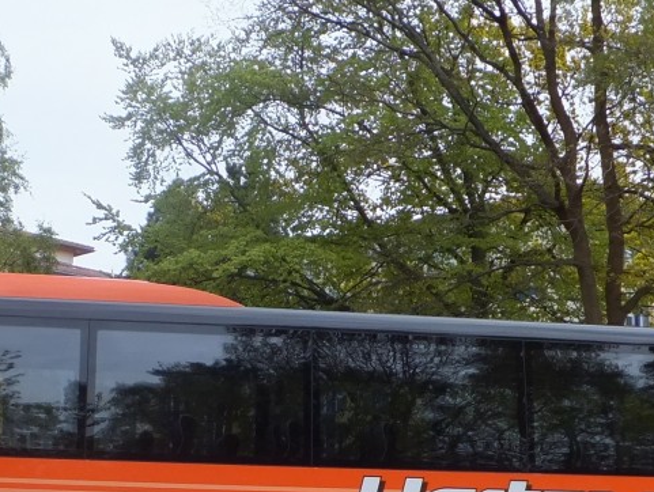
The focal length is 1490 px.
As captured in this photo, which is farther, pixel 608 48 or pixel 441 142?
pixel 441 142

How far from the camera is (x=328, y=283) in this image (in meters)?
27.1

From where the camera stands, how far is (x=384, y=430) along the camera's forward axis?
12.1 metres

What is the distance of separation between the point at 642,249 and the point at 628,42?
25.0 feet

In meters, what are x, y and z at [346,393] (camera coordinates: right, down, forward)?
(0.16, 1.21, 12.11)

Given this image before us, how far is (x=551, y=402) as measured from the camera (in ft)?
40.7

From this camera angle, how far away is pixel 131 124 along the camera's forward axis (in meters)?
31.6

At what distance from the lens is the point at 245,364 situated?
12.1 metres

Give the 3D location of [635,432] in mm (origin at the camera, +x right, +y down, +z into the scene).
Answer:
(2569, 1562, 12446)

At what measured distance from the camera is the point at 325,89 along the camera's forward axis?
82.9 feet

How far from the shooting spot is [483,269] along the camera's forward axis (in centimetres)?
2481

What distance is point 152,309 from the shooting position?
12.1m

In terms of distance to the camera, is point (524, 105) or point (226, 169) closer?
point (524, 105)

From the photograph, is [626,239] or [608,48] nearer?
[608,48]

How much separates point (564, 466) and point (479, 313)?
41.1 ft

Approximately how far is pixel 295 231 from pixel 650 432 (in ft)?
52.6

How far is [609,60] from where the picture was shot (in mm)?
20722

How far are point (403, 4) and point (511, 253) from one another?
177 inches

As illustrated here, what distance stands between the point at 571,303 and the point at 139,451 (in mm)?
15412

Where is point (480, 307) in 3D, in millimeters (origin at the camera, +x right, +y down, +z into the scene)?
(2548, 1041, 24905)

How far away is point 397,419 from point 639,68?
9.76 m
